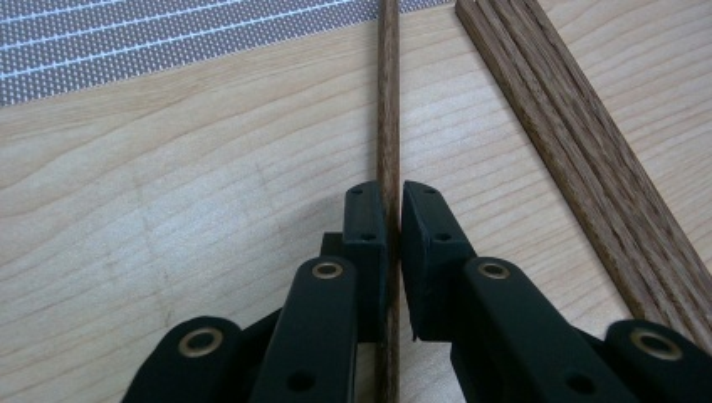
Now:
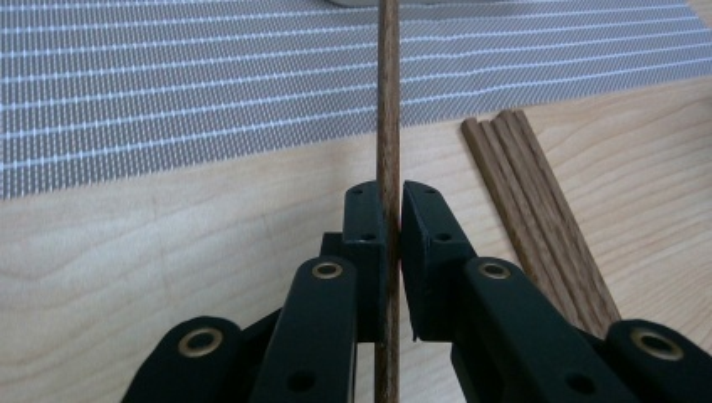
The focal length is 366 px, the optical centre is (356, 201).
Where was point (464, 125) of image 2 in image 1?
[457, 5]
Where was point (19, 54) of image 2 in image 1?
out of view
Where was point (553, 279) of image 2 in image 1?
[571, 155]
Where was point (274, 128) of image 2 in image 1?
[255, 25]
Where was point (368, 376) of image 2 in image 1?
hidden
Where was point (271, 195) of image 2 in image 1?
[249, 91]
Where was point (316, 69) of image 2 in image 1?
out of view
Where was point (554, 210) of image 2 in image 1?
[570, 85]
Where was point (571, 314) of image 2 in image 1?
[595, 190]
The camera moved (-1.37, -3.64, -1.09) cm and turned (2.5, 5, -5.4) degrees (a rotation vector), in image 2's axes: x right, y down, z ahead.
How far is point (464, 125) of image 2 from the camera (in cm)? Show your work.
Same point in image 1: (457, 5)
Lens distortion: small
Corrected for the turn = (457, 5) rotated by (-2.5, -5, 5.4) degrees = (438, 37)
Parallax in y = 37 - 125 = -88 px
Pixels from centre = 37 - 201 = -164 px
Depth = (focal length * move down - pixels from centre * move ahead) / parallax = (366 * (-3.64) - (-164) * (-1.09)) / (-88) = (-1332.24 - 178.76) / (-88) = -1511 / (-88) = 17.2 cm
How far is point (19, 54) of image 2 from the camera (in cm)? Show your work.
Same point in image 1: out of view, so can't triangulate
Estimated depth: about 14.4 cm
